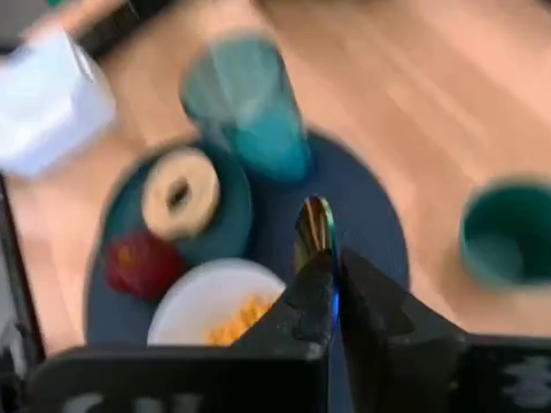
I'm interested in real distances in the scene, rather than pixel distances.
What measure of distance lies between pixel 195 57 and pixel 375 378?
1.874ft

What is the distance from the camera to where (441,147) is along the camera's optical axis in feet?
1.270

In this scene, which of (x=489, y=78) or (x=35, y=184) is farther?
(x=35, y=184)

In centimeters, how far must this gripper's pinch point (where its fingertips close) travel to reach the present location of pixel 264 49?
25.8

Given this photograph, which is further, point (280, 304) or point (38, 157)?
point (38, 157)

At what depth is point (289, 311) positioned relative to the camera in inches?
2.66

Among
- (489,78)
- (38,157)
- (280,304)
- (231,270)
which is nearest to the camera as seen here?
(280,304)

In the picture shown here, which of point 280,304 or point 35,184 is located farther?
point 35,184

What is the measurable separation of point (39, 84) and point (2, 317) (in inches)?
13.23

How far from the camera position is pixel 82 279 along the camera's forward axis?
0.496 m

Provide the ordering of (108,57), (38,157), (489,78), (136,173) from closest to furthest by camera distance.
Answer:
1. (489,78)
2. (136,173)
3. (38,157)
4. (108,57)

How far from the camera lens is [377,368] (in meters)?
0.068

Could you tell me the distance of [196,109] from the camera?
307 mm

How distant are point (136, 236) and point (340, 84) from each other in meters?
0.296

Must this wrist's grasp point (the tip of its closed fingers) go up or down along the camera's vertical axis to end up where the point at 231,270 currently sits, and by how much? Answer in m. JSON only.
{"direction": "down", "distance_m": 0.040}

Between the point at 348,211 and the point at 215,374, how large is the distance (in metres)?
0.370

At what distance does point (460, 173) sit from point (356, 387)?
34.3 centimetres

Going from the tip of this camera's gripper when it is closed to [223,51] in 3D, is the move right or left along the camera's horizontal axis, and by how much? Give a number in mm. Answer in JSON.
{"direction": "left", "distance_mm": 61}

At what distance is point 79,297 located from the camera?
48.7cm

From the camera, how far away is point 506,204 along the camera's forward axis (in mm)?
289

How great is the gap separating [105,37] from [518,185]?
64.5 cm

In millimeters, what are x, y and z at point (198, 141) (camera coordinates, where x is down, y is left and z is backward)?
(-82, 97, -474)

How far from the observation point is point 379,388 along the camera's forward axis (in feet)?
0.219

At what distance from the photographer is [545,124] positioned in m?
0.358

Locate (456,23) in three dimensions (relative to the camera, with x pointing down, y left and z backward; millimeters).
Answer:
(-218, -215, -429)

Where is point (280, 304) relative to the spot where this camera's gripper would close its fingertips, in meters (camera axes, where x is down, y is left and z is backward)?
(0.000, 0.015, 0.038)

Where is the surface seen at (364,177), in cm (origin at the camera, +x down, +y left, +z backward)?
(-3.2, -9.7, -40.2)
